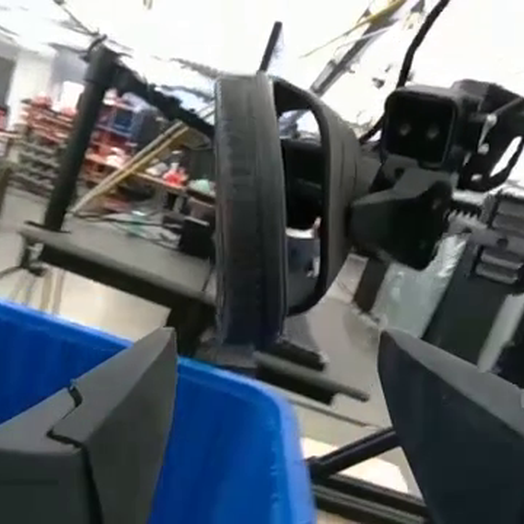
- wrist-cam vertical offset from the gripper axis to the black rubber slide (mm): up 39
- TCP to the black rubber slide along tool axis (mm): 80
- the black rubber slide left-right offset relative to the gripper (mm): left 6
